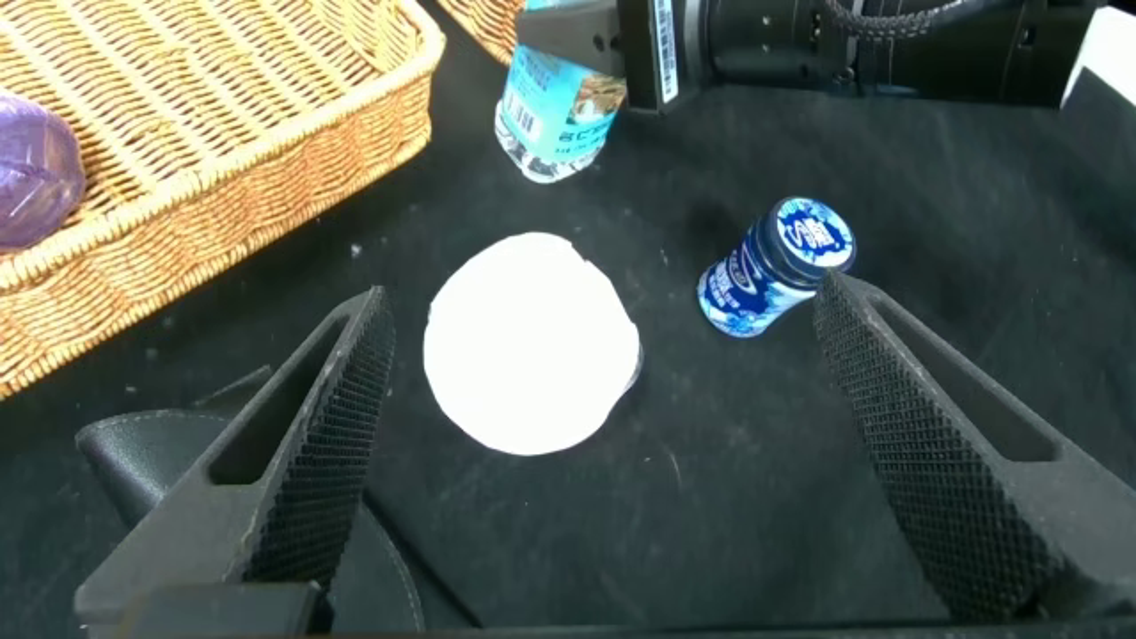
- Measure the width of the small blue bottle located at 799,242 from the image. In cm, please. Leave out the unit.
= 4.3
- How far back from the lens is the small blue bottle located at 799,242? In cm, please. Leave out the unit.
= 27.3
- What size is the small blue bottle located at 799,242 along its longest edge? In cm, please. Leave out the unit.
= 8.6
